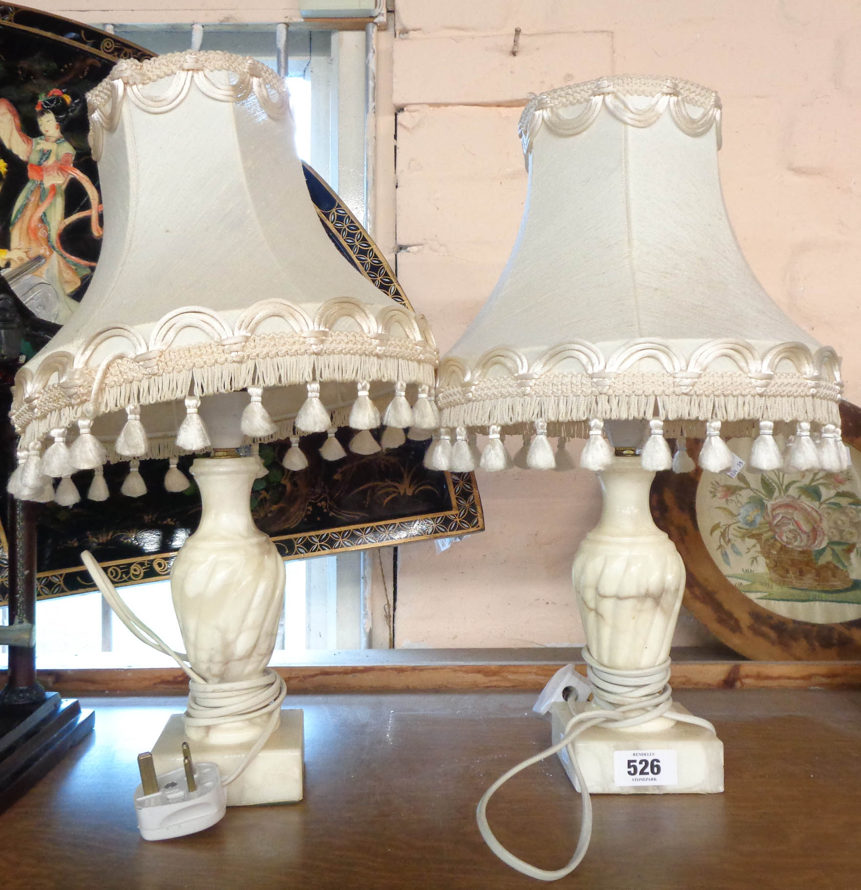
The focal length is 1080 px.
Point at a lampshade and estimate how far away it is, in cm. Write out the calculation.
Location: (211, 287)
Endpoints: (204, 52), (211, 443)
Size in the image = sqrt((211 - 204)**2 + (443 - 52)**2) = 391 px
Physical size ~ 20.8 cm
Distance from the camera = focal length * physical size / size in the image = 1080 * 20.8 / 391 = 57.5 cm
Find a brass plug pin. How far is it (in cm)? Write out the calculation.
Location: (188, 767)
Endpoints: (184, 741), (192, 790)
Size in the image = sqrt((192 - 184)**2 + (790 - 741)**2) = 50 px
Physical size ~ 2.7 cm
Distance from the camera = focal length * physical size / size in the image = 1080 * 2.7 / 50 = 58.3 cm
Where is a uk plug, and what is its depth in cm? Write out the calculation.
Location: (178, 798)
Endpoints: (135, 810), (223, 786)
Size in the image = sqrt((223 - 135)**2 + (810 - 786)**2) = 91 px
Physical size ~ 4.9 cm
Distance from the camera = focal length * physical size / size in the image = 1080 * 4.9 / 91 = 58.2 cm
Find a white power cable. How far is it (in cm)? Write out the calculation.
Location: (614, 710)
Endpoints: (504, 861), (668, 659)
Size in the image = sqrt((668 - 504)**2 + (861 - 659)**2) = 260 px
Physical size ~ 15.5 cm
Distance from the camera = focal length * physical size / size in the image = 1080 * 15.5 / 260 = 64.4 cm
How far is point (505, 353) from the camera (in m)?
0.58
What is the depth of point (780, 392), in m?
0.56
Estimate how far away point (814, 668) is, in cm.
81.0
